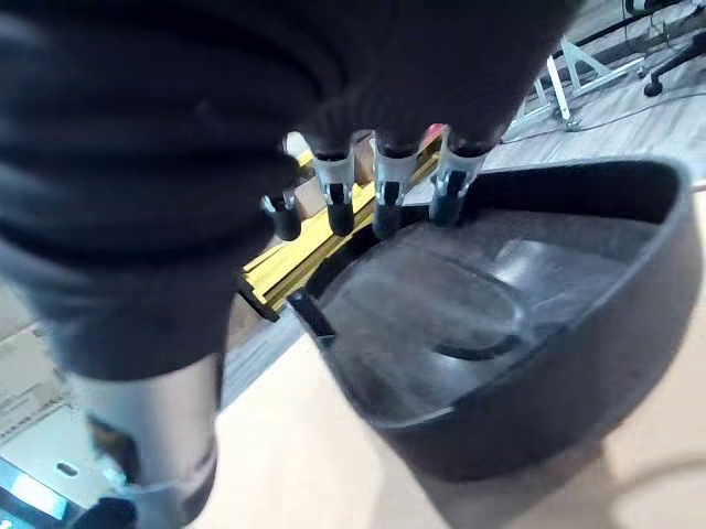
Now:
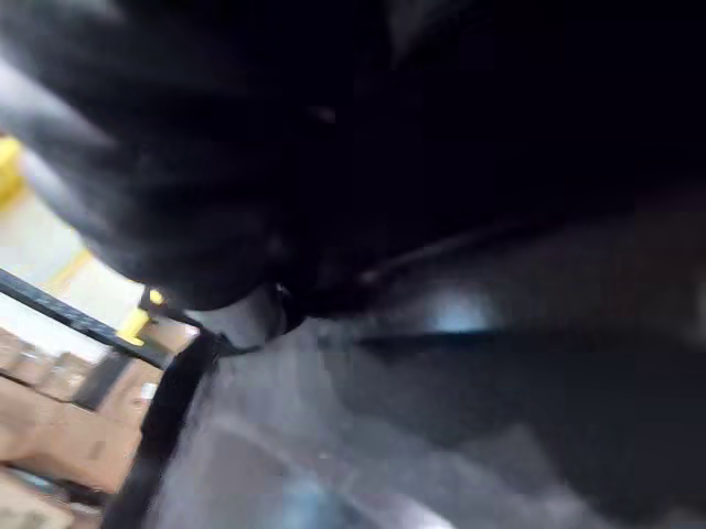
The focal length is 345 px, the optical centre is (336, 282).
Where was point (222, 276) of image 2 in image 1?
on the gripper
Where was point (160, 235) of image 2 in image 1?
on the gripper
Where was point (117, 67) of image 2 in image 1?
on the gripper
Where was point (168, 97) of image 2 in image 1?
on the gripper
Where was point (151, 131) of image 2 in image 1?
on the gripper
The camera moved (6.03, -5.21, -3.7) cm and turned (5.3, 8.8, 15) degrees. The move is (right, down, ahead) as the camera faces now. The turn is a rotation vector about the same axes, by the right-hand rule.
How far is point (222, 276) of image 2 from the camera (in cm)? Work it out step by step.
Match in image 1: it moves with the camera, so can't triangulate
Depth ≈ 7.8 cm
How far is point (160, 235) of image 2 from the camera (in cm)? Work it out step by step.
Match in image 1: it moves with the camera, so can't triangulate
Depth ≈ 6.2 cm
